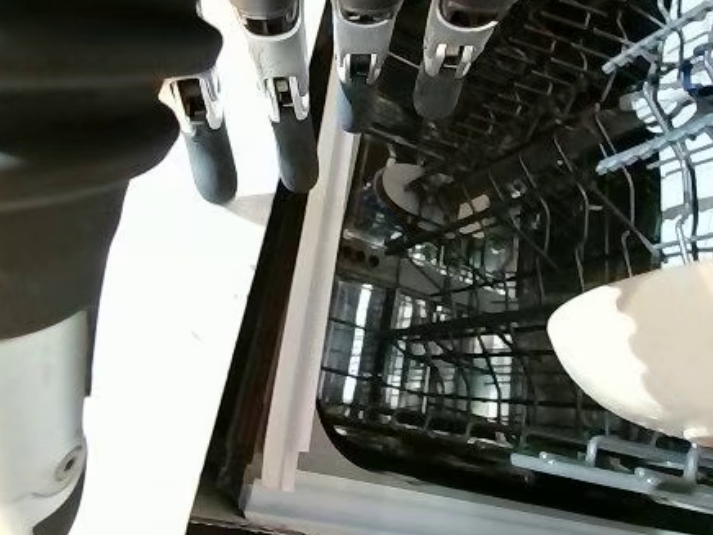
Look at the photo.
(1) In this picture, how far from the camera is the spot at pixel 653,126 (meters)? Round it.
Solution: I'd estimate 0.38 m.
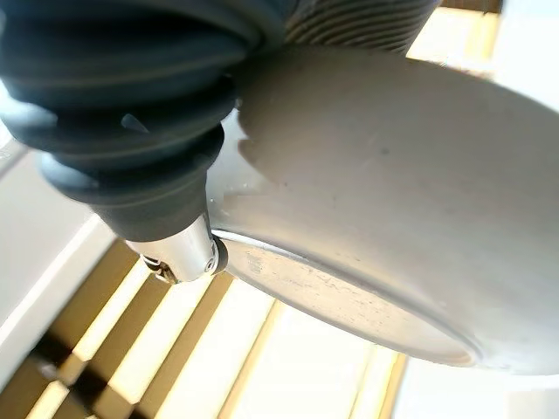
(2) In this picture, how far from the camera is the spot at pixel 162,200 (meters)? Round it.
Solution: I'd estimate 0.07 m.
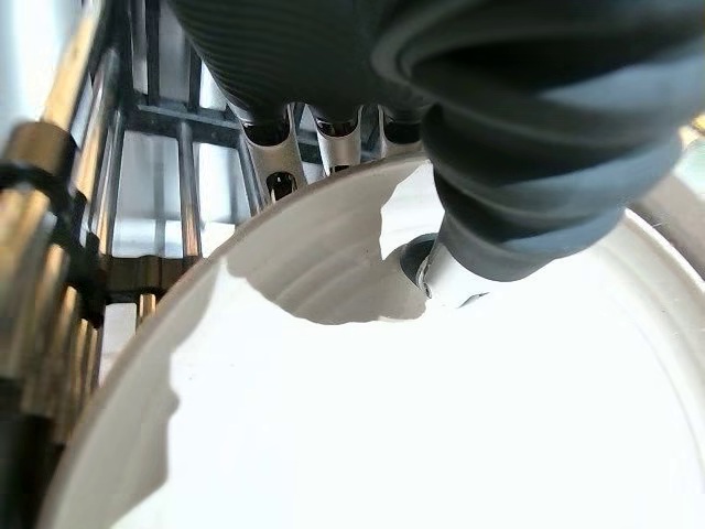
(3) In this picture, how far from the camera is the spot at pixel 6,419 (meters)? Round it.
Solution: I'd estimate 0.07 m.
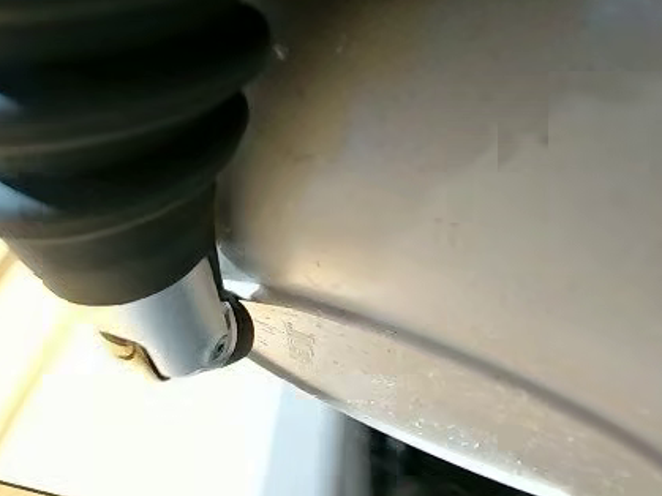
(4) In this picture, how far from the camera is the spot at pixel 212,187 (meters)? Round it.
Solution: I'd estimate 0.08 m.
